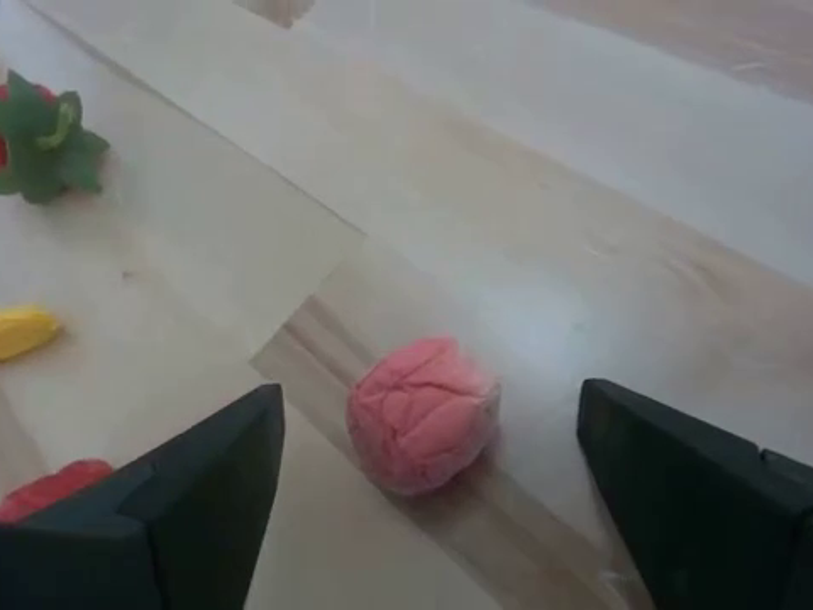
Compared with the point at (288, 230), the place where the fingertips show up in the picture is lower.
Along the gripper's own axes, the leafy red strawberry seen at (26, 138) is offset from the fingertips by 4.4 in to the left, 1.8 in up and 2.5 in forward.
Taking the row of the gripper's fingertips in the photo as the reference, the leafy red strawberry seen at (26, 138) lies above it.
